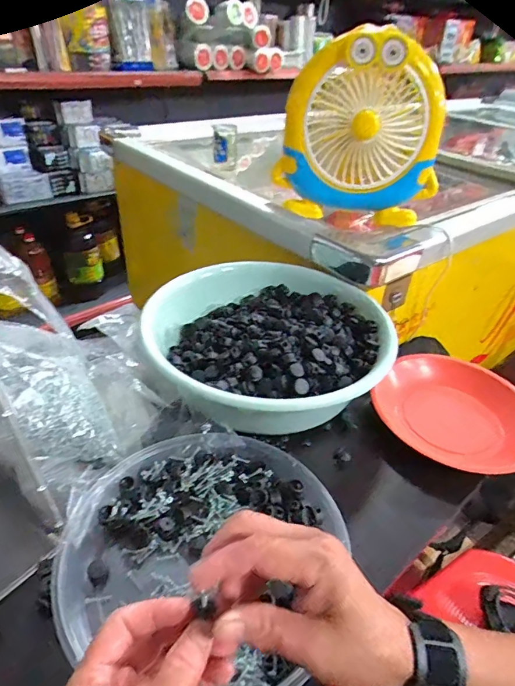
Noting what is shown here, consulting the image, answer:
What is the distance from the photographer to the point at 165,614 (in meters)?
0.25

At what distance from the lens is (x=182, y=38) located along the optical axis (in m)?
2.01

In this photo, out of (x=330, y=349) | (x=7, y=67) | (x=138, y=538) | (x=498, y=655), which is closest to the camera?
(x=498, y=655)

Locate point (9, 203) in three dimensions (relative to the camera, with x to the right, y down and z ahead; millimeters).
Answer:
(-916, -514, 1623)

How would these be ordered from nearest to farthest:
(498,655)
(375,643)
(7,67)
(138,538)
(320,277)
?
(375,643)
(498,655)
(138,538)
(320,277)
(7,67)

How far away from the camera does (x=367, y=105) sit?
0.68 m

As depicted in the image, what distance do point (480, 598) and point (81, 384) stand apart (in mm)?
635

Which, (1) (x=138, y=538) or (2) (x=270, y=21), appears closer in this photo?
(1) (x=138, y=538)

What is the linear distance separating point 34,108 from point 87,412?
5.636ft

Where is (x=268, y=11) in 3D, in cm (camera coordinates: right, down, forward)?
(6.0, -174.5, 232.1)

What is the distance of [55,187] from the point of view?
1697 mm

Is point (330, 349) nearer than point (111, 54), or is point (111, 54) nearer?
point (330, 349)

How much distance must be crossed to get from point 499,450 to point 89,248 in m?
1.76

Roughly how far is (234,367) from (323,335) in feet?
0.36

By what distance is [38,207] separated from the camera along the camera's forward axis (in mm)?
1703

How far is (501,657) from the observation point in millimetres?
280

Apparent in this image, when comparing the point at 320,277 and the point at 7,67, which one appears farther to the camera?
the point at 7,67

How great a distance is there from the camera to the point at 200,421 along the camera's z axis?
1.605 ft

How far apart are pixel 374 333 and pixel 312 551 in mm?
344

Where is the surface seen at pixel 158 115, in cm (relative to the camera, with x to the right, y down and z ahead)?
(-39.7, -91.6, 176.9)

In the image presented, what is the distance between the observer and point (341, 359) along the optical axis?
0.51 metres

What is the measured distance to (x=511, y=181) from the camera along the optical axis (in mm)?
1189

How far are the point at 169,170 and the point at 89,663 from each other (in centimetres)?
88.7
